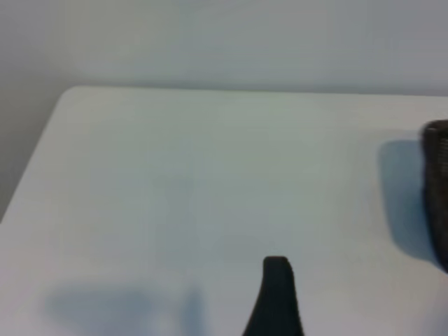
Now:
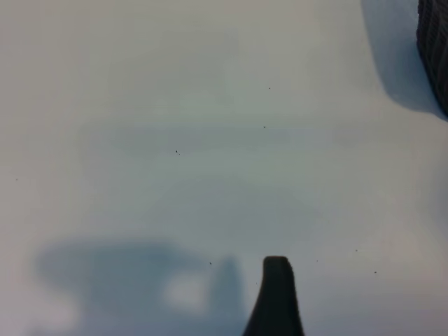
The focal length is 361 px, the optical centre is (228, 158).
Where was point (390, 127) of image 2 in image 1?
[393, 270]
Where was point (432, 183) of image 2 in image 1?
[424, 323]
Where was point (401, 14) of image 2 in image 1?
[410, 168]
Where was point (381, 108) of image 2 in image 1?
[388, 252]
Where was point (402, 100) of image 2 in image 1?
[406, 246]
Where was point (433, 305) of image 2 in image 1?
out of view
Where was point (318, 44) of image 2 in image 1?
[340, 189]
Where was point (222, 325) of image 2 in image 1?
out of view
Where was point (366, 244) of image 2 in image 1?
out of view
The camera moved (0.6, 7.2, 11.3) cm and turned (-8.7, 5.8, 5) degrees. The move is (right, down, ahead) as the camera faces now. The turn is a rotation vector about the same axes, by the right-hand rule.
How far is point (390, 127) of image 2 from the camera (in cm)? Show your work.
In image 1: (393, 270)
Lens distortion: small
With the camera's turn undone = (393, 270) rotated by (8.7, -5.8, -5) degrees = (352, 197)
Shift in y = 197 - 127 = 70 px
Pixels from centre = 197 - 158 = 39 px
Depth = (focal length × move down - pixels from centre × move ahead) / shift = (361 × 7.2 - 39 × 11.3) / 70 = (2599.2 - 440.7) / 70 = 2158.5 / 70 = 30.8 cm
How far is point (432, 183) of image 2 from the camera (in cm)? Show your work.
In image 1: (424, 323)
Lens distortion: small
With the camera's turn undone = (424, 323) rotated by (8.7, -5.8, -5) degrees = (381, 240)
Shift in y = 240 - 183 = 57 px
Pixels from centre = 240 - 158 = 82 px
Depth = (focal length × move down - pixels from centre × move ahead) / shift = (361 × 7.2 - 82 × 11.3) / 57 = (2599.2 - 926.6) / 57 = 1672.6 / 57 = 29.3 cm
